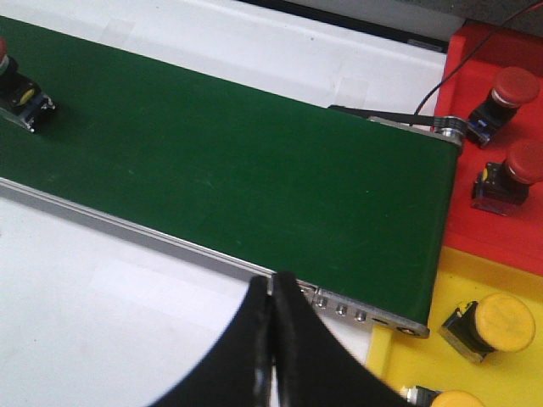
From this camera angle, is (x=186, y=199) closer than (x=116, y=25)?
Yes

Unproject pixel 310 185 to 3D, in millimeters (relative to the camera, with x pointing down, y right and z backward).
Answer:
(-7, 33, -325)

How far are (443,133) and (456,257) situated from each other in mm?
103

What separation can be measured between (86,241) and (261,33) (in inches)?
11.51

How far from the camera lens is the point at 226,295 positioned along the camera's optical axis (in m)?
0.360

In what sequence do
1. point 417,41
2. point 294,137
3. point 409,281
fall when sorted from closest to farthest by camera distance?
point 409,281 → point 294,137 → point 417,41

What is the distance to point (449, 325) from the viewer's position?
32.6 centimetres

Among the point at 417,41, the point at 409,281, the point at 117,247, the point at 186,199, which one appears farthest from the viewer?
the point at 417,41

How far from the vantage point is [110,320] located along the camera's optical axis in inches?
13.85

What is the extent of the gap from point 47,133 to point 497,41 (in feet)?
1.425

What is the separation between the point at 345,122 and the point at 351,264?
120 mm

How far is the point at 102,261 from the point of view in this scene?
37.2 centimetres

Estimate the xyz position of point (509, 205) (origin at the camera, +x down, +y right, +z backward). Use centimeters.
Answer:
(1.0, 20.6, -36.1)

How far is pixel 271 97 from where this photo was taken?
0.358 metres

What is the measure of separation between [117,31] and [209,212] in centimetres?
28.9

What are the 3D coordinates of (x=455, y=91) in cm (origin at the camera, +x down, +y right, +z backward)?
(-10.0, 18.1, -40.9)

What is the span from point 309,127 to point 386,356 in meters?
0.187

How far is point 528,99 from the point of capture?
34.8cm

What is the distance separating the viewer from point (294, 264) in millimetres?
299

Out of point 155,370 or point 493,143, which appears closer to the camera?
point 155,370

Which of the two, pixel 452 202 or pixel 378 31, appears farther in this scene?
pixel 378 31

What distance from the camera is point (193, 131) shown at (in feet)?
1.133

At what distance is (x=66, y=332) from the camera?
1.141 ft
